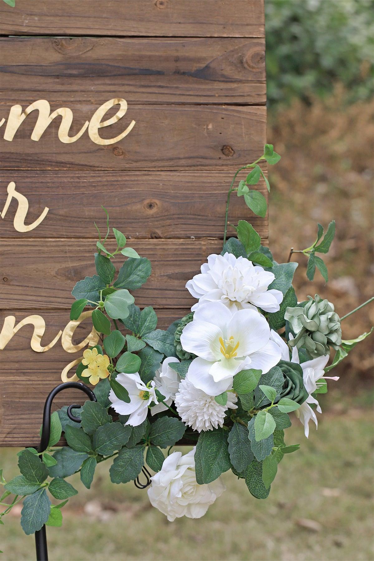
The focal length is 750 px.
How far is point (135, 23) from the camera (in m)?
0.993
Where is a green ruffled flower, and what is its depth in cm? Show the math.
Position in the image: (315, 326)
Edge pixels: (304, 305), (328, 353)
Size in the image = √((328 - 304)² + (353 - 305)²) = 54 px
Physical size ≈ 6.7 cm
Depth = focal length × physical size / size in the image = 750 × 6.7 / 54 = 93.1 cm
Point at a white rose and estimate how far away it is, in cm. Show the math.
Position in the image: (181, 488)
Edge pixels: (155, 474), (212, 504)
Size in the image = √((212 - 155)² + (504 - 474)²) = 64 px
Physical size ≈ 7.9 cm
Depth = focal length × physical size / size in the image = 750 × 7.9 / 64 = 92.6 cm
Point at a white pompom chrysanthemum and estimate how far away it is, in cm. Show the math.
Position in the image: (201, 407)
Edge pixels: (175, 398), (224, 416)
Size in the image = √((224 - 175)² + (416 - 398)²) = 52 px
Physical size ≈ 6.2 cm
Depth = focal length × physical size / size in the image = 750 × 6.2 / 52 = 89.4 cm
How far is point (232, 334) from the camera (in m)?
0.890
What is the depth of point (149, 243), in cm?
98.8
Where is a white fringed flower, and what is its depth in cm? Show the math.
Position in the image: (235, 284)
Edge pixels: (188, 281), (282, 294)
Size in the image = √((282 - 188)² + (294 - 281)²) = 95 px
Physical size ≈ 11.8 cm
Depth = focal length × physical size / size in the image = 750 × 11.8 / 95 = 93.2 cm
